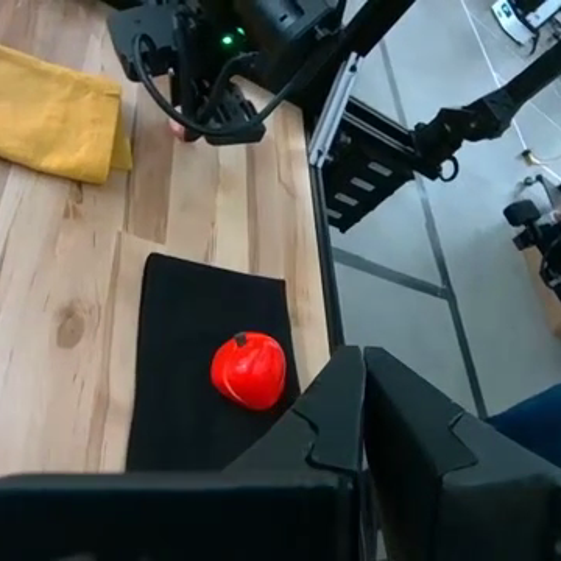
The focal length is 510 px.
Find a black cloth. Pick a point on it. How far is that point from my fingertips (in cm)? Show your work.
Where the fingertips would meet: pixel (370, 373), depth ≈ 11.0 cm
Black cloth: pixel (204, 303), depth ≈ 44.4 cm
Ahead = object depth − fingertip depth = 44.4 − 11.0 = 33.4 cm
Right of the fingertips ≈ -11.5 cm
Down from the fingertips ≈ -0.3 cm
Total distance = √(ahead² + right² + down²) = √(33.4² + (-11.5)² + (-0.3)²) = 35.3 cm
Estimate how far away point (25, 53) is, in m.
0.469
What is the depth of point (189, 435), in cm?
38.0
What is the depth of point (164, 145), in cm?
52.5
